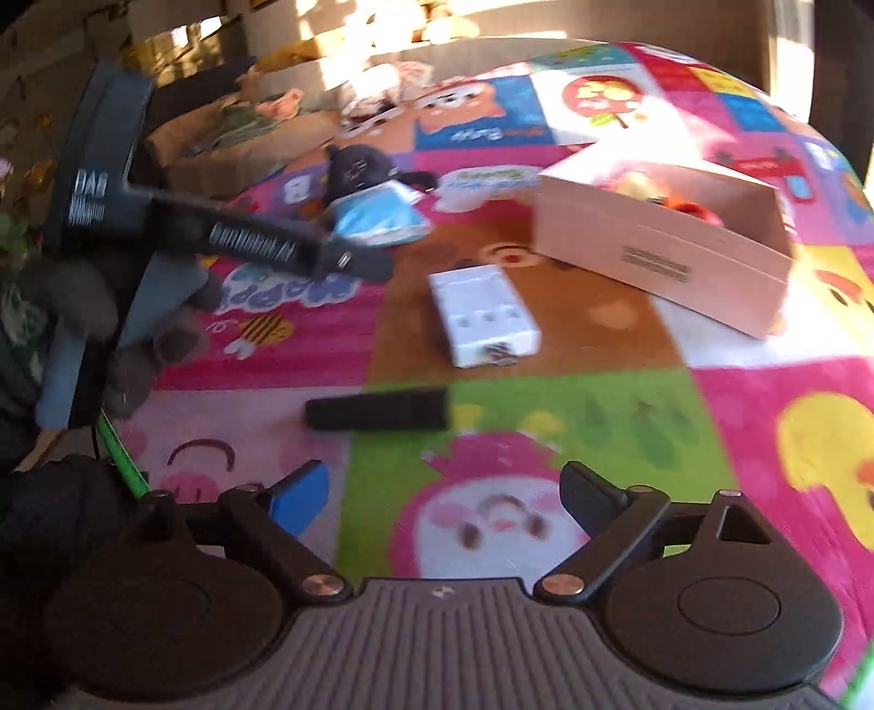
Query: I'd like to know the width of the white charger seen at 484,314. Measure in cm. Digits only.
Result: 5.2
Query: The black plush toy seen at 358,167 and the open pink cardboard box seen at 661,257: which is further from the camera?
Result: black plush toy
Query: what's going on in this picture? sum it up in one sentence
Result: an open gripper faces a colourful cartoon-print surface with a pink box, a white block-shaped device, a black stick-like object, a blue-and-white packet and a dark plush-looking toy on it, while a gloved hand holds another black device on the left.
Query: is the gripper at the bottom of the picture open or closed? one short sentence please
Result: the gripper is open.
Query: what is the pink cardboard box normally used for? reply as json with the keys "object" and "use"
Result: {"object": "pink cardboard box", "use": "holding or storing things"}
